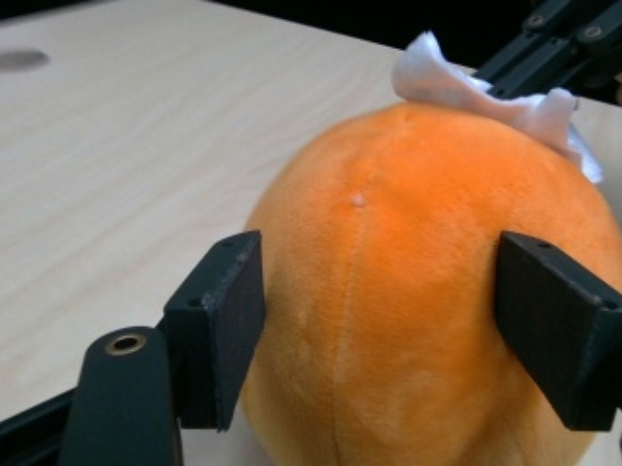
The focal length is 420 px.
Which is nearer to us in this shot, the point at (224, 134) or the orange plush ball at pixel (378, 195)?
Closer: the orange plush ball at pixel (378, 195)
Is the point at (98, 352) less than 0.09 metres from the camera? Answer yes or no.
yes
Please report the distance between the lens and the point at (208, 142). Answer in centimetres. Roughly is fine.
Close to 29 centimetres.
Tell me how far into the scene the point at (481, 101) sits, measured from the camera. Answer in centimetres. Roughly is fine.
Around 13 centimetres.
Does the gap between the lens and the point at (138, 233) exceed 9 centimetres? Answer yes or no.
yes
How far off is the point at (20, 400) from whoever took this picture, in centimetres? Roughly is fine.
About 16 centimetres from the camera.
